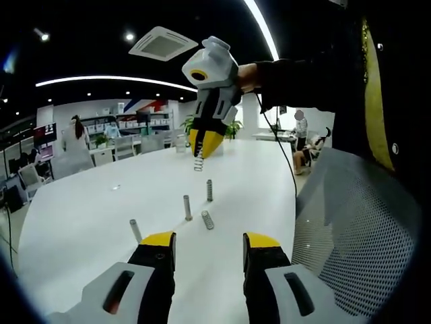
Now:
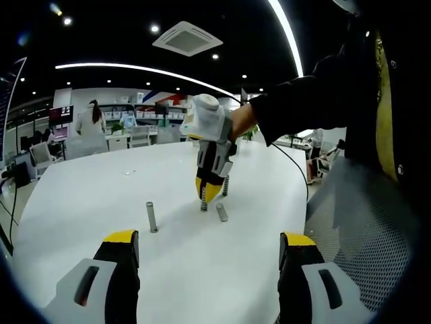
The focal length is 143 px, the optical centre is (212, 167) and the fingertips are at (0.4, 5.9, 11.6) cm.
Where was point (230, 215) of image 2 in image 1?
[216, 222]
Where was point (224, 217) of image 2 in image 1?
[210, 224]
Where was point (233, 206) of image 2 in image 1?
[219, 211]
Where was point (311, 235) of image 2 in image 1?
[303, 232]
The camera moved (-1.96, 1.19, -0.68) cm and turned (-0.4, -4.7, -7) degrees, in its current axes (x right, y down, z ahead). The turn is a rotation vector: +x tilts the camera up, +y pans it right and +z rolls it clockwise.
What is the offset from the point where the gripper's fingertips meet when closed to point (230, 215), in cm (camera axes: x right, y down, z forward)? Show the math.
Match in image 1: (216, 222)
Lens distortion: small
With the camera's turn undone = (216, 222) rotated by (0.4, 4.7, 7) degrees = (221, 222)
Parallax in x = 221 − 230 = -9 px, too small to triangulate
Depth by eye ≈ 29.5 cm
Right of the camera ≈ 4.0 cm
Down from the camera ≈ 10.5 cm
Offset = (right, down, depth) − fingertips = (4.0, 10.5, 29.5) − (0.4, 5.9, 11.6) = (3.6, 4.6, 17.9) cm
Would closing now pinch that exact spot? no
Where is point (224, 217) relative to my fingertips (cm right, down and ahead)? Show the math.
Match in image 1: (210, 224)
Lens distortion: small
With the camera's turn undone = (210, 224) rotated by (0.4, 4.7, 7) degrees = (215, 223)
Parallax in x = 215 − 224 = -9 px, too small to triangulate
Depth by eye ≈ 28.0 cm
Right of the camera ≈ 2.6 cm
Down from the camera ≈ 10.2 cm
Offset = (right, down, depth) − fingertips = (2.6, 10.2, 28.0) − (0.4, 5.9, 11.6) = (2.2, 4.3, 16.4) cm
Would closing now pinch that exact spot? no
